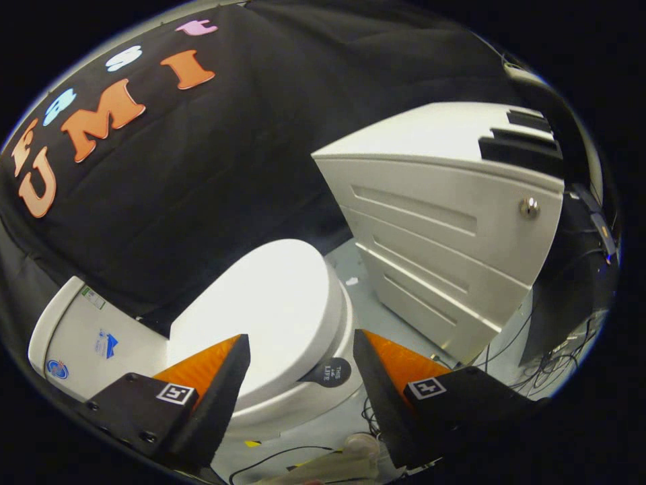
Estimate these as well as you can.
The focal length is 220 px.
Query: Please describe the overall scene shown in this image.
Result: A wide-angle view shows a white toilet with its lid closed and a white cabinet-like piece with a round knob, set against a black fabric backdrop. Colourful letters are attached to the backdrop at the upper left. Two black and orange gripper fingers bearing square markers extend into the foreground.
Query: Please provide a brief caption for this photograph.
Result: Gripper facing a toilet and cabinet
Query: I'd like the distance from the camera to the spot at pixel [160, 309]. Answer in meters. Digits only.
Result: 0.969
Query: How much more distant than the white cabinet at [442, 229] is the spot at pixel [281, 216], in meters? Digits only.
Result: 0.828
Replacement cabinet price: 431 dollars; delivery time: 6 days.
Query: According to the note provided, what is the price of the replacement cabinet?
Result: The price of the replacement cabinet is 431 dollars.
Query: What is the distance between the spot at pixel [434, 345] and the white cabinet at [442, 229], measured point to point, in meters? Digits only.
Result: 0.538
Query: Which is nearer to us in this shot, the spot at pixel [377, 268] or the spot at pixel [435, 267]?
Result: spot at pixel [435, 267]
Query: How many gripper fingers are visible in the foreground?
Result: Two gripper fingers
